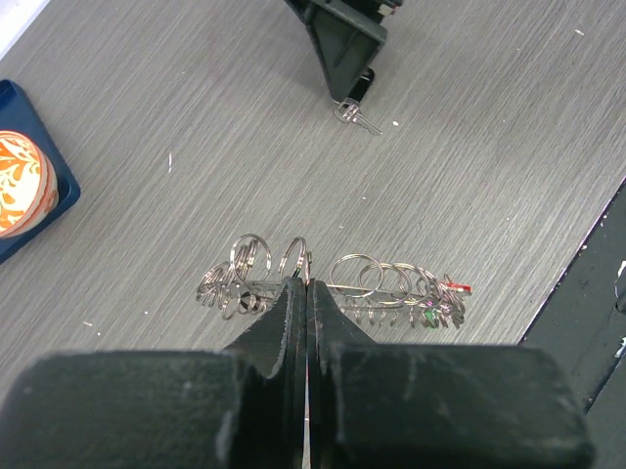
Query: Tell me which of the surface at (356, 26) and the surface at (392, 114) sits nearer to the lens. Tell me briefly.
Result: the surface at (356, 26)
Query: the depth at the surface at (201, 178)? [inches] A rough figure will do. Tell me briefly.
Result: Roughly 16 inches.
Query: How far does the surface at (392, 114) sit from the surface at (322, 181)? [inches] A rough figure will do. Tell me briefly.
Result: 4 inches or so.
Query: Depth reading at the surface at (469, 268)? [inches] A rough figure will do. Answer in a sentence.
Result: The depth is 13 inches.
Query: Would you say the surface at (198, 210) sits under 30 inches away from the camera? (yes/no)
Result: yes
